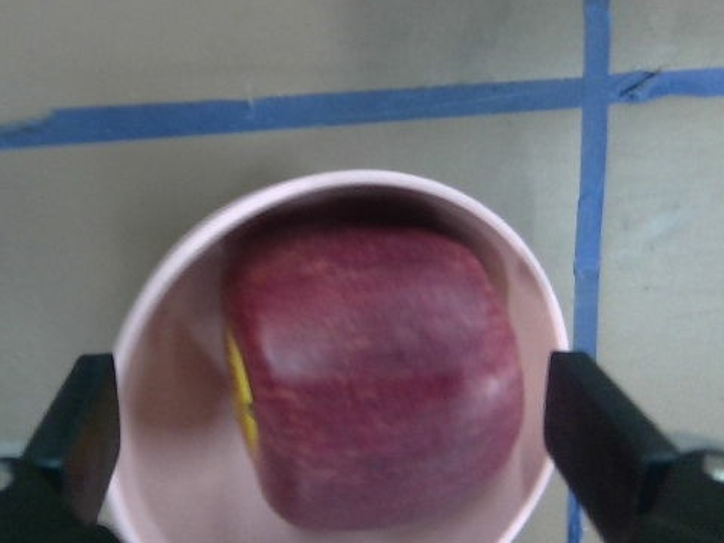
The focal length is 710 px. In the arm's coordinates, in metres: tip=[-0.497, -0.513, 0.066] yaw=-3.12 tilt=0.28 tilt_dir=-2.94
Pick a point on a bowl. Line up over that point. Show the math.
Bowl: pixel (207, 513)
Where the gripper would land: (329, 375)
Gap right in the picture ~ -0.022 m
Gap up in the picture ~ -0.057 m
Picture right, in the arm's axes = (cos(yaw), sin(yaw)) = (cos(-3.12), sin(-3.12)) = (-1.000, -0.022)
Picture up, in the arm's axes = (-sin(yaw), cos(yaw)) = (0.022, -1.000)
Move = gap right * picture right + gap up * picture up = -0.022 * (-1.000, -0.022) + (-0.057) * (0.022, -1.000) = (0.021, 0.057) m
Goal = tip + move = (-0.497, -0.513) + (0.021, 0.057) = (-0.476, -0.456) m
Distance to move = sqrt(0.021**2 + 0.057**2) = 0.061 m
Lined up before moving (within 0.02 m)? 0.061 >= 0.02, so no
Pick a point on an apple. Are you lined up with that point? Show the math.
Apple: pixel (373, 342)
Where the gripper would land: (329, 375)
Gap right in the picture ~ 0.007 m
Gap up in the picture ~ 0.009 m
Picture right, in the arm's axes = (cos(yaw), sin(yaw)) = (cos(-3.12), sin(-3.12)) = (-1.000, -0.022)
Picture up, in the arm's axes = (-sin(yaw), cos(yaw)) = (0.022, -1.000)
Move = gap right * picture right + gap up * picture up = 0.007 * (-1.000, -0.022) + 0.009 * (0.022, -1.000) = (-0.007, -0.009) m
Goal = tip + move = (-0.497, -0.513) + (-0.007, -0.009) = (-0.504, -0.522) m
Distance to move = sqrt((-0.007)**2 + (-0.009)**2) = 0.011 m
Lined up (within 0.02 m)? 0.011 < 0.02, so yes
